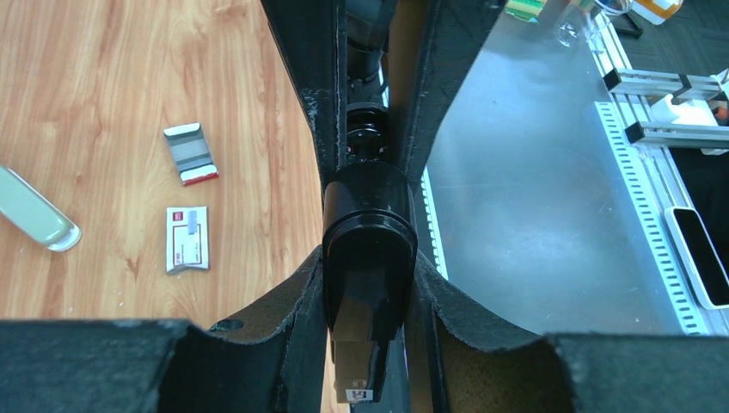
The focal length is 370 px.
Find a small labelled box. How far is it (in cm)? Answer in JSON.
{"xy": [187, 239], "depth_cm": 37.6}
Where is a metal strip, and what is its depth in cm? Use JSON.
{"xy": [641, 206], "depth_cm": 57.2}
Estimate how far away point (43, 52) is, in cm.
41.9
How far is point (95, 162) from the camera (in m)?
0.391
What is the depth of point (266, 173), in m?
0.436
